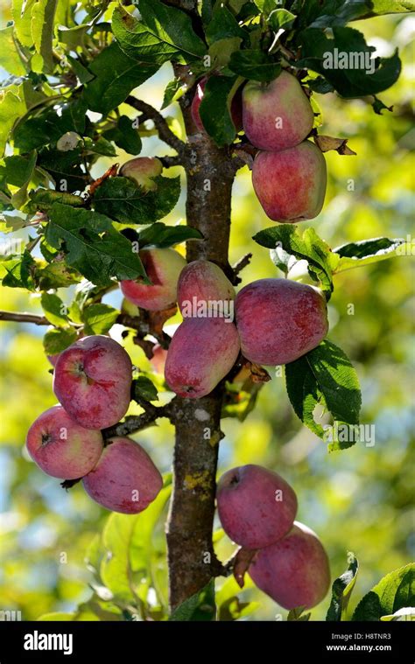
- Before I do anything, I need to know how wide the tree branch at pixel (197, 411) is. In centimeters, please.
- It measures about 3.7 centimeters.
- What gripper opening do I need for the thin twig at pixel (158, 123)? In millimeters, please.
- My estimate is 10 millimeters.
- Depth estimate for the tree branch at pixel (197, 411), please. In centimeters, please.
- 97.7 centimeters from the camera.
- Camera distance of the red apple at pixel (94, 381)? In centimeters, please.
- I'd say 91.2 centimeters.
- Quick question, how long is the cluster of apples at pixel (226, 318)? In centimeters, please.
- Somewhere around 15.0 centimeters.
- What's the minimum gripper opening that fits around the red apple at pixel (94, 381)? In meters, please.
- It's about 0.058 meters across.
